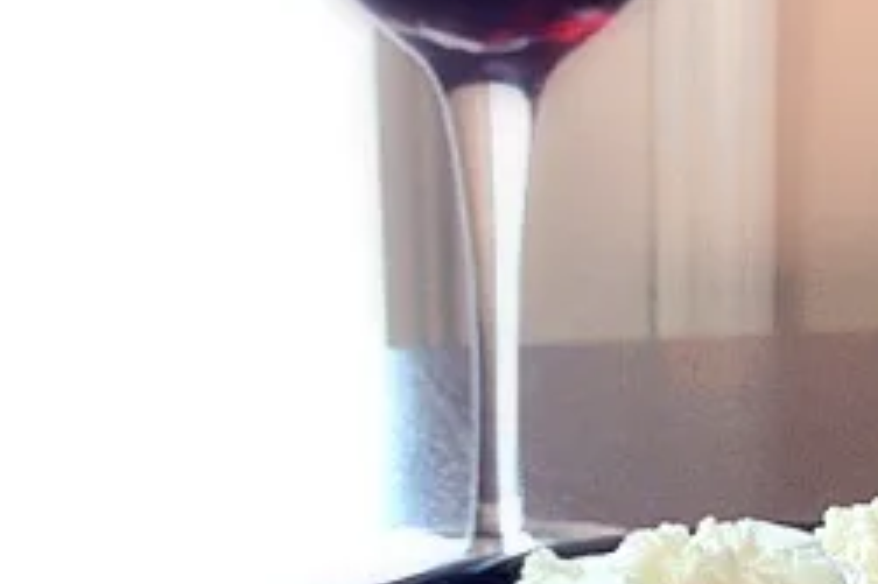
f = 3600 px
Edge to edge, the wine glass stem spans 8 millimetres.
